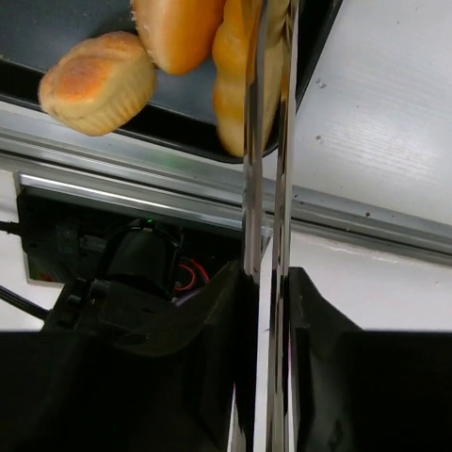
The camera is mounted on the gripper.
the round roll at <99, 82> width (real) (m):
0.059
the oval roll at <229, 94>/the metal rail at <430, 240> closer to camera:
oval roll
